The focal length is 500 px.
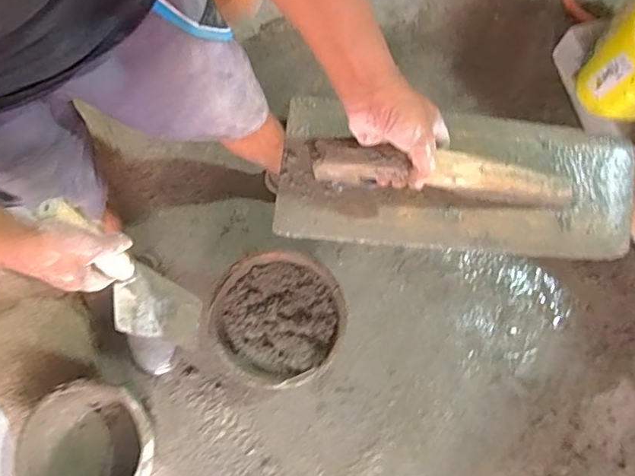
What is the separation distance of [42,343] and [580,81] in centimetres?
127.2

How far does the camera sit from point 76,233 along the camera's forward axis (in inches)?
18.84

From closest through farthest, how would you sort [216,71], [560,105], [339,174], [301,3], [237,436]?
[301,3] → [339,174] → [216,71] → [237,436] → [560,105]

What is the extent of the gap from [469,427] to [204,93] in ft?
2.737

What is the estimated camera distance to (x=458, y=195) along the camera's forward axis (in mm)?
573

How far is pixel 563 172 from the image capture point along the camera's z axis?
56.3cm

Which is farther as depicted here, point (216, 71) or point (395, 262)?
point (395, 262)

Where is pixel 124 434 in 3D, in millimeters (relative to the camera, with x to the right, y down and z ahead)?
(-400, 407, 1035)

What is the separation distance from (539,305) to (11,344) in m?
1.110

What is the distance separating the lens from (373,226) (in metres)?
0.576

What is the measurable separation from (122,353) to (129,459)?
0.218 metres

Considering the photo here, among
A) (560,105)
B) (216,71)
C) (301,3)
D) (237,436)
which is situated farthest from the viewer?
(560,105)

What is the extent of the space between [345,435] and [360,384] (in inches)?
4.27

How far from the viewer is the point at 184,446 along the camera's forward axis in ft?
3.455

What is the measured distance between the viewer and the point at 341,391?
42.12 inches

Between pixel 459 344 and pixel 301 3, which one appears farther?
pixel 459 344

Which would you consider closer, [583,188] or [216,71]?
[583,188]

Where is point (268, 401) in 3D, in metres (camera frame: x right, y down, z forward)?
(-0.104, 0.342, 1.050)

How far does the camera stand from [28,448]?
91.7 cm

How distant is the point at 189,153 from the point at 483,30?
0.796 meters

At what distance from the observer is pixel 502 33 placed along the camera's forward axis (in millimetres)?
1283

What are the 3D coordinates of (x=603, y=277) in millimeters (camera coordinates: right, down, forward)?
(627, 88, 1111)

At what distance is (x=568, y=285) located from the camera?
1113 millimetres
